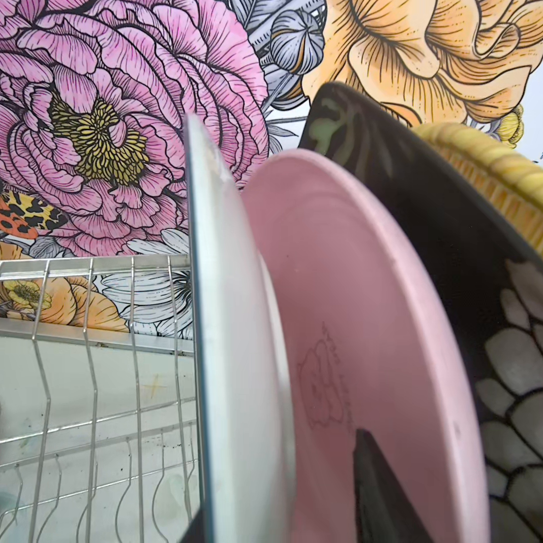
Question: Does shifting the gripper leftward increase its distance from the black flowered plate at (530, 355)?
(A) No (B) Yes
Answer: B

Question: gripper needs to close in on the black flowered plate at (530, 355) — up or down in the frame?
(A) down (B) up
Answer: B

